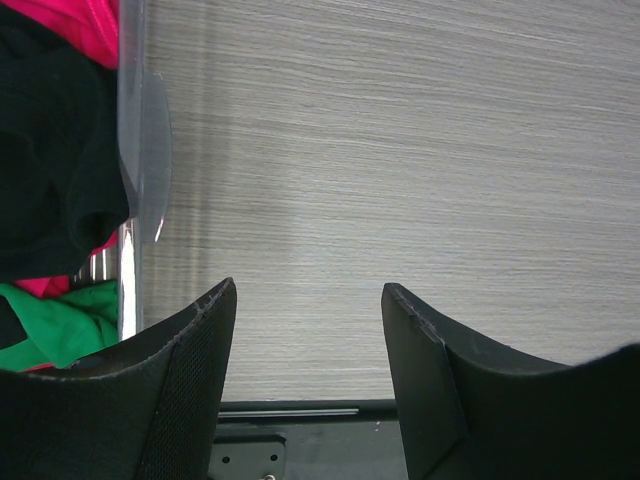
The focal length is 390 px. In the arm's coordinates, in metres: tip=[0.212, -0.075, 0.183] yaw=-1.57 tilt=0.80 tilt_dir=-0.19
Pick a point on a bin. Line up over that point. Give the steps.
Bin: pixel (130, 150)
Spot straight below the gripper: (273, 244)
Offset right in the picture ≈ -0.084 m
Offset up in the picture ≈ 0.061 m
Picture right, in the arm's axes = (cos(yaw), sin(yaw)) = (cos(-1.57), sin(-1.57)) = (0.001, -1.000)
Picture up, in the arm's axes = (-sin(yaw), cos(yaw)) = (1.000, 0.001)
Move = offset right * picture right + offset up * picture up = -0.084 * (0.001, -1.000) + 0.061 * (1.000, 0.001) = (0.061, 0.084) m
Goal = tip + move = (0.212, -0.075) + (0.061, 0.084) = (0.273, 0.009) m
Length of the move = sqrt(0.061^2 + 0.084^2) = 0.104 m
Lined up before the move (within 0.02 m)? 0.104 >= 0.02, so no
